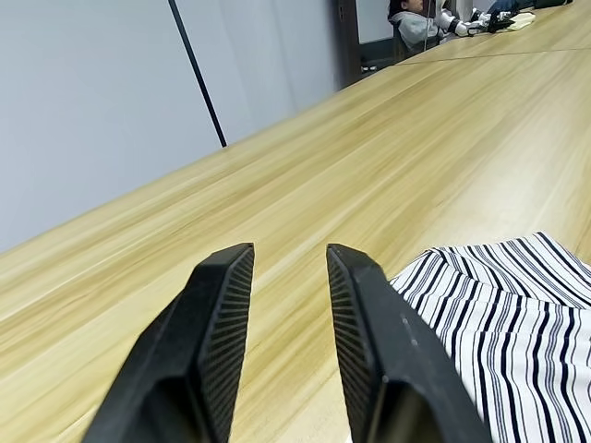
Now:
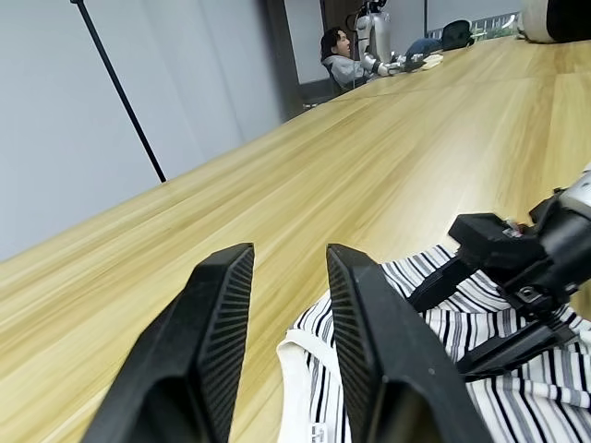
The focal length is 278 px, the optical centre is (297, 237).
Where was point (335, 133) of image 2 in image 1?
[405, 100]
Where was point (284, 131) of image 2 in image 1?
[348, 96]
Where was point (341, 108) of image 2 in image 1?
[411, 72]
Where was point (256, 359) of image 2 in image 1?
[329, 324]
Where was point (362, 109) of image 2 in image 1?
[436, 73]
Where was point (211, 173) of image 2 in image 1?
[271, 139]
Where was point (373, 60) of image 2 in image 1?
[451, 17]
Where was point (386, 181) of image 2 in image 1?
[467, 156]
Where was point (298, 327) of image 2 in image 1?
hidden
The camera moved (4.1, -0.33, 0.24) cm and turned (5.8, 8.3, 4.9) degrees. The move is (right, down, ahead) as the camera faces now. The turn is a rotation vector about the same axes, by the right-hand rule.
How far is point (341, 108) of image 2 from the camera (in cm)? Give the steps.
Match in image 1: (411, 72)
Lens distortion: small
With the camera's turn undone = (411, 72) rotated by (-5.8, -8.3, -4.9) degrees = (350, 107)
Disparity in x = 350 − 341 = 9 px, too small to triangulate
Estimated depth ≈ 126.6 cm
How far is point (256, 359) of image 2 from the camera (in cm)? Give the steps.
Match in image 1: (329, 324)
Lens distortion: small
With the camera's turn undone = (329, 324) rotated by (-5.8, -8.3, -4.9) degrees = (298, 354)
Disparity in x = 298 − 256 = 42 px
Pixels from centre = 298 − 297 = 1 px
Depth = (focal length × move right − pixels from centre × move ahead) / disparity = (278 × 4.1 − 1 × 0.24) / 42 = (1139.8 − 0.24) / 42 = 1139.56 / 42 = 27.1 cm
